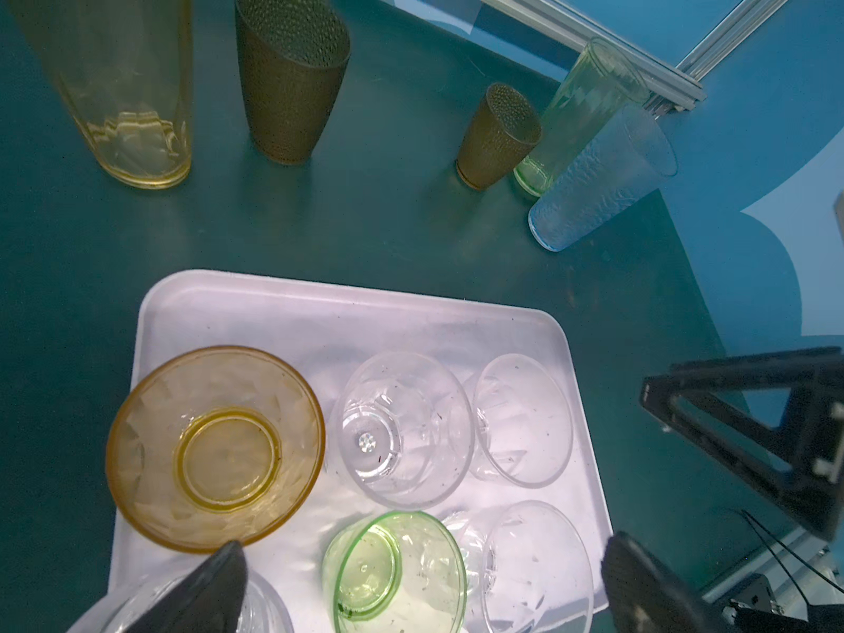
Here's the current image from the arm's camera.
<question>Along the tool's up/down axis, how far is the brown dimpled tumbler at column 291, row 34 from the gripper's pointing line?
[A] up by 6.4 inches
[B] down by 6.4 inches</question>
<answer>A</answer>
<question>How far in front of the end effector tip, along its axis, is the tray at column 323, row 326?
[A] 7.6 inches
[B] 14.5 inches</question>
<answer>A</answer>
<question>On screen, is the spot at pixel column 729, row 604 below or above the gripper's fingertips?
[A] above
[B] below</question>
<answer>B</answer>
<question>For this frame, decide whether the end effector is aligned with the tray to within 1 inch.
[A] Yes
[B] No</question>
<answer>B</answer>
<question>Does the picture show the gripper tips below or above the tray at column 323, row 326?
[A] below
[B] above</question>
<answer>A</answer>
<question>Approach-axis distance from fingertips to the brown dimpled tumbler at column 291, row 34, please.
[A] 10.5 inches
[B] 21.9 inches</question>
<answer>A</answer>
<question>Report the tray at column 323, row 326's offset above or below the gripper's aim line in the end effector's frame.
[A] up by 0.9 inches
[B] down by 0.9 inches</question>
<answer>B</answer>
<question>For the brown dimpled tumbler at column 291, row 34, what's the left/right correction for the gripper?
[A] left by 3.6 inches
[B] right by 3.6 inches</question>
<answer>A</answer>
